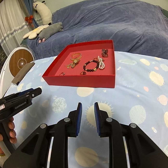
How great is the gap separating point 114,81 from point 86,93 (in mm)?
82

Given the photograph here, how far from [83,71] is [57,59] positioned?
144 mm

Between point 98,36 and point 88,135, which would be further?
point 98,36

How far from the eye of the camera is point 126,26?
59.0cm

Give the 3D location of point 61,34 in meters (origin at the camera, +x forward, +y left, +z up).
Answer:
(0.856, 0.293, 0.637)

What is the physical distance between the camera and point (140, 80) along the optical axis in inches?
7.84

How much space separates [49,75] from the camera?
0.29 meters

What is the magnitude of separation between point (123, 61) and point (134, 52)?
0.51 metres

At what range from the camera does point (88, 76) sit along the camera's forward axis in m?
0.20

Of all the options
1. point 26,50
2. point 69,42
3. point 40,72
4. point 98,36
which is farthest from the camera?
point 26,50

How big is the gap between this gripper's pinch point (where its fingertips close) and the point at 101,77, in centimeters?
8.6

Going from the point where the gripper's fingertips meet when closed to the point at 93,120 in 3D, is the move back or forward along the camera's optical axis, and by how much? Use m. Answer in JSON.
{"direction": "forward", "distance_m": 0.040}

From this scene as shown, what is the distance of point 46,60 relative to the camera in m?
0.44

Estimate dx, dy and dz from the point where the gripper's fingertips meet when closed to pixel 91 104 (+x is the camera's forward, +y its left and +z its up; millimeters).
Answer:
(68, -13, -16)

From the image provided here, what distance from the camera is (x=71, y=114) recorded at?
9.0cm

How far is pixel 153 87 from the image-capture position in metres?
0.17

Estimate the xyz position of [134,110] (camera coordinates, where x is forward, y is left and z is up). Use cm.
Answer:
(15.4, -12.1, -6.3)

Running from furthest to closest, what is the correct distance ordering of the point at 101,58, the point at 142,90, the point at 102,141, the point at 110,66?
the point at 101,58 > the point at 110,66 > the point at 142,90 > the point at 102,141

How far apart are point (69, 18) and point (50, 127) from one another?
152.7 centimetres

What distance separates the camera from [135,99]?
169mm

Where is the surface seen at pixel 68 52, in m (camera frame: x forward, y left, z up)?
(0.407, 0.085, 0.175)

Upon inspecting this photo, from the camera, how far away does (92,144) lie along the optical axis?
132mm

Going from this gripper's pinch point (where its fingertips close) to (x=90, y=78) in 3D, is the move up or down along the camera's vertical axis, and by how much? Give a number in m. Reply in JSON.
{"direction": "up", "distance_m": 0.051}

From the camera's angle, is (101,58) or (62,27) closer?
(101,58)

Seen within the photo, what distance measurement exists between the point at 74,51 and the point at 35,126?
0.40 meters

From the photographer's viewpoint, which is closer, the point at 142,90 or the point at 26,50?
the point at 142,90

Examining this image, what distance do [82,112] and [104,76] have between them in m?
0.10
